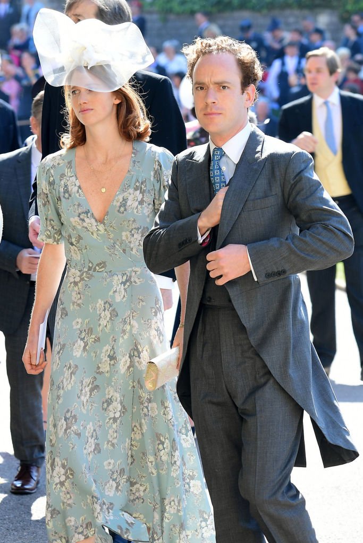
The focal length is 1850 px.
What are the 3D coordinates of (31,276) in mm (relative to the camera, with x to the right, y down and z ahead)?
(-820, 25, 10098)

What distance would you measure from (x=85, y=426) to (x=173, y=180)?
1239mm

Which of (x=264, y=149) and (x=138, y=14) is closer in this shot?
(x=264, y=149)

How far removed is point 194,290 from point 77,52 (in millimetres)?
1373

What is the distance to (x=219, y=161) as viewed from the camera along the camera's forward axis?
652 centimetres

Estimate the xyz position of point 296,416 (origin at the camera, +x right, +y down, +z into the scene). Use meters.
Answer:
(0.40, 0.50, 6.35)

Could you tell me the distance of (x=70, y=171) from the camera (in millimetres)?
7748

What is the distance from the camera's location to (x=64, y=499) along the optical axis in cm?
746

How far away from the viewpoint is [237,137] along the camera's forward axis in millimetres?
6458

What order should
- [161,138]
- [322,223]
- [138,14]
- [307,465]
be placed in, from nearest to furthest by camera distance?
[322,223] < [161,138] < [307,465] < [138,14]

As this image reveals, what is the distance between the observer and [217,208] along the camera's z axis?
6.10m

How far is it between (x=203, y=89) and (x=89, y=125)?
49.5 inches

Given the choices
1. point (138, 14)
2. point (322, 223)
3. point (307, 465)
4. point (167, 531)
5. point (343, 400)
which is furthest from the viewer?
point (138, 14)

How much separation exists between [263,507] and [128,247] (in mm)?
1772

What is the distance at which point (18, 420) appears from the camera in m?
10.1

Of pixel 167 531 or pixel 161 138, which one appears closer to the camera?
pixel 167 531

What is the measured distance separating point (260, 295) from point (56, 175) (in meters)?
1.77

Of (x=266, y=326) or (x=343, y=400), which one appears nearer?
(x=266, y=326)

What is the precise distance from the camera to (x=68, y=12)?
8.52 m

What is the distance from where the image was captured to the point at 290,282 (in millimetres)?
6389

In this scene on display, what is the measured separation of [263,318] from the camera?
20.6 ft

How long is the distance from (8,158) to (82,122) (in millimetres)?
2764

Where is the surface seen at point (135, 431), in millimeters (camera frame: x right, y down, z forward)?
(-192, 675, 7756)
